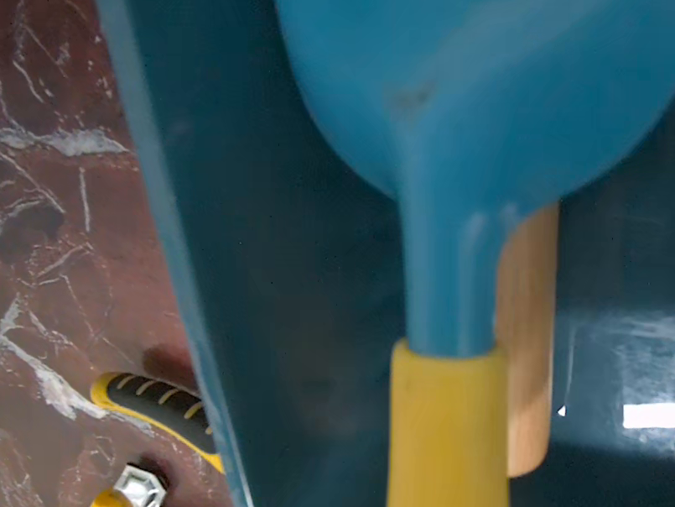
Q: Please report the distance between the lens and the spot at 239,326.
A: 0.104 meters.
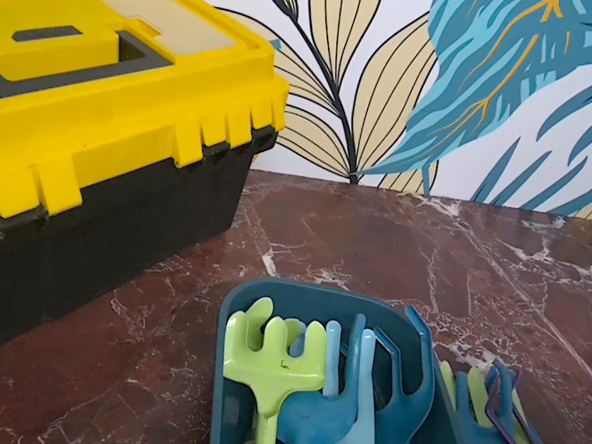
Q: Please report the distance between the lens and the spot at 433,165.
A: 0.694 meters.
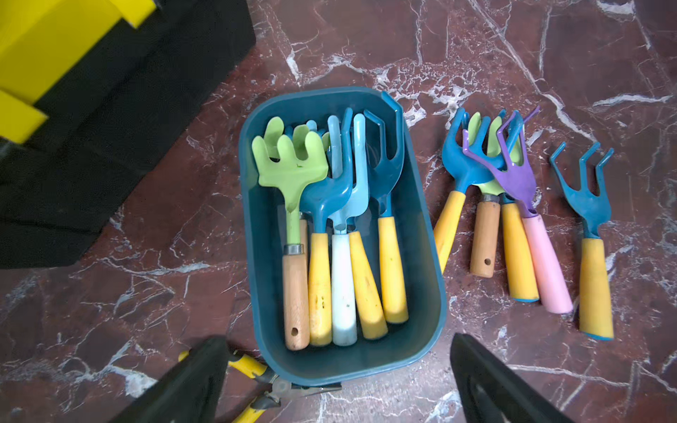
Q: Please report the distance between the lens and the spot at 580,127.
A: 0.327 meters.
